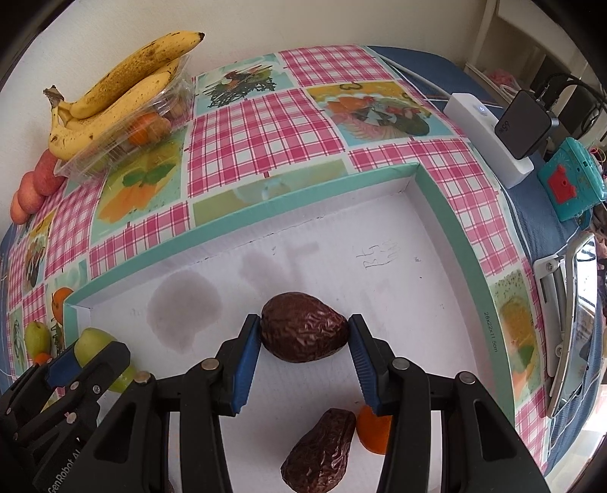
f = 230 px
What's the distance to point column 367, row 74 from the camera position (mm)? 212 mm
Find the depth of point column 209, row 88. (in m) 0.223 m
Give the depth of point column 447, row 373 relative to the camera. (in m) 0.115 m
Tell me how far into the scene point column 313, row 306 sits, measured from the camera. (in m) 0.112 m
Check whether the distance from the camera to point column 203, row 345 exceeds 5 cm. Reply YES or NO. YES
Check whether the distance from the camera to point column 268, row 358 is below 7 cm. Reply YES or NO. NO
